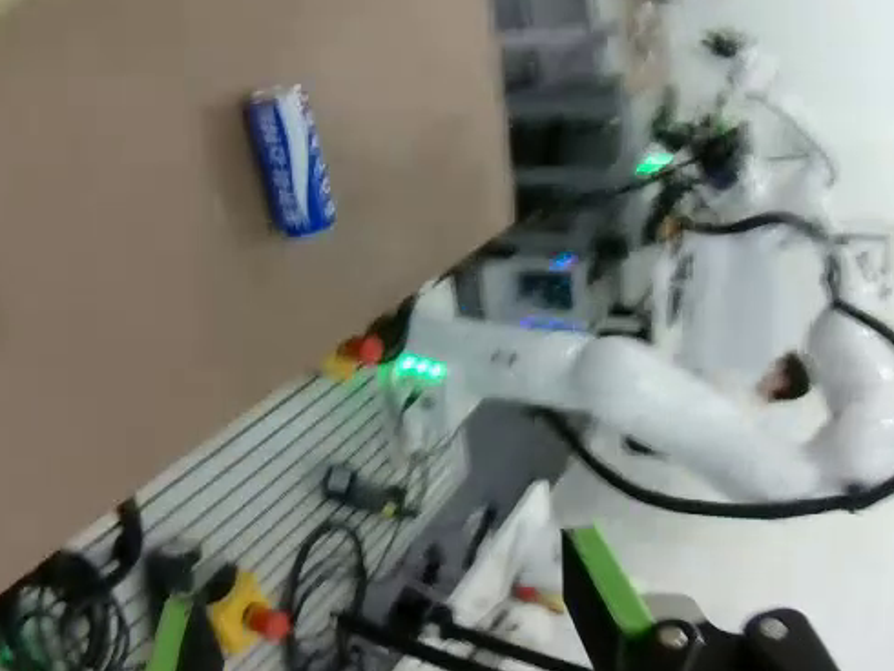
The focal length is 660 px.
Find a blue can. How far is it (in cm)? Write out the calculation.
Position in the image: (280, 121)
Edges: (261, 169), (319, 154)
Apparent span = sqrt((319 - 261)**2 + (169 - 154)**2) = 60 px
True span ~ 5.2 cm
Distance from the camera = focal length * true span / apparent span = 660 * 5.2 / 60 = 57.2 cm
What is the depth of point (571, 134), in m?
2.655
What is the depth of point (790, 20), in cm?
295.5
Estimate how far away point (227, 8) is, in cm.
48.6
